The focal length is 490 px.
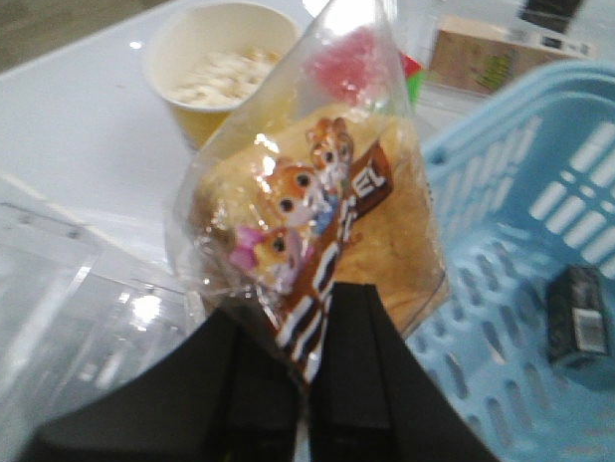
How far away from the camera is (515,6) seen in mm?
501

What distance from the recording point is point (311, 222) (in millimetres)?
95

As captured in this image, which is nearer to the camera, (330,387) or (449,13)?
(330,387)

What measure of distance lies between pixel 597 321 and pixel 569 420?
0.271ft

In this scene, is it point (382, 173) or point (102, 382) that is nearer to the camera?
point (382, 173)

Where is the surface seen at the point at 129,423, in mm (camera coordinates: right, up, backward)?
(-24, -26, -68)

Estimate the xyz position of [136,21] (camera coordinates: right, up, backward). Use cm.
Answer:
(-22.9, 28.1, -64.6)

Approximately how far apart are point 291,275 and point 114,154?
51.0cm

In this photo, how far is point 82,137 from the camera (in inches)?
22.00

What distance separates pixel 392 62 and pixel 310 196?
0.159 feet

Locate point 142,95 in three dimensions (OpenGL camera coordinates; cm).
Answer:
(-19.9, 16.4, -58.5)

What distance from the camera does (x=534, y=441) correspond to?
382mm

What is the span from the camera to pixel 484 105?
1.042 feet

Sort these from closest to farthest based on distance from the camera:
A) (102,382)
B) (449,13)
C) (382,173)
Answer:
(382,173)
(102,382)
(449,13)

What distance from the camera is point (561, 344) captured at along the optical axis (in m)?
0.39

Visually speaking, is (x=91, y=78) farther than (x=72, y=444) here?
Yes

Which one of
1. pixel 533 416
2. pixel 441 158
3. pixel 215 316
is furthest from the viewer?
pixel 533 416

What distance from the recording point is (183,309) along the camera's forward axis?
1.503ft

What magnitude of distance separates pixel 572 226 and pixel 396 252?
346mm

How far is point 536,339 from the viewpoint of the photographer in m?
0.42

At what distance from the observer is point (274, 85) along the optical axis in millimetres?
118

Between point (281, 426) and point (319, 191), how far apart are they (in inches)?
1.76

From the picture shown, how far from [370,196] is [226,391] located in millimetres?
62
